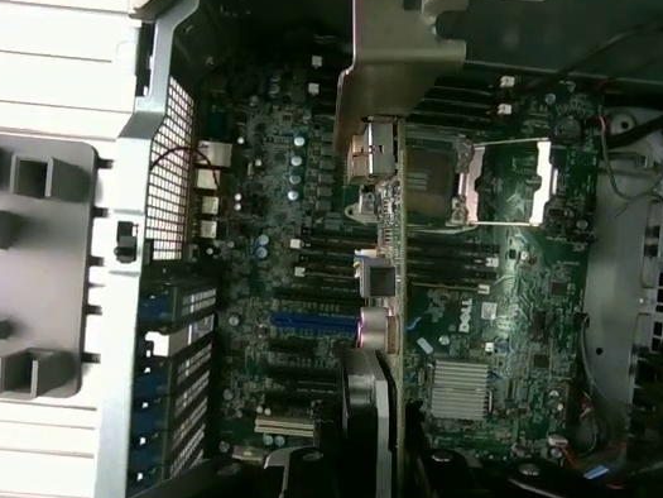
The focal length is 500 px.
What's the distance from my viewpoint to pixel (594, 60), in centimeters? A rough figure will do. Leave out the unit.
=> 35
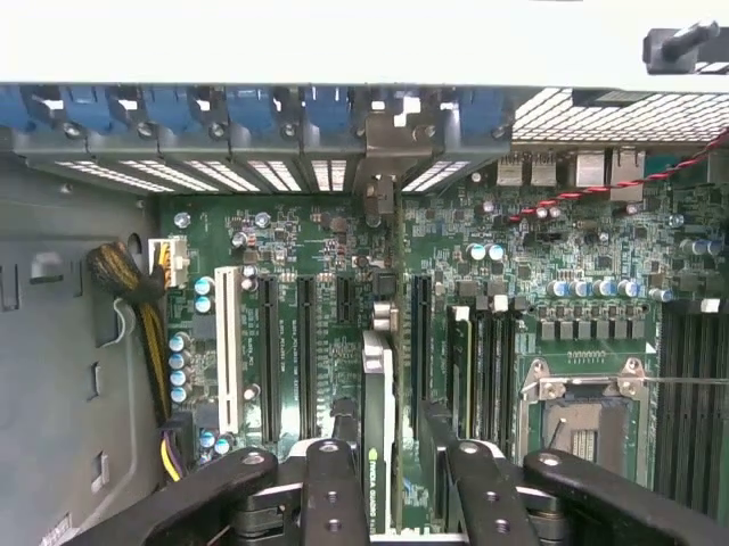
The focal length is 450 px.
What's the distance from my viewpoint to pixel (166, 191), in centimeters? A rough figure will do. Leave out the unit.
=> 22
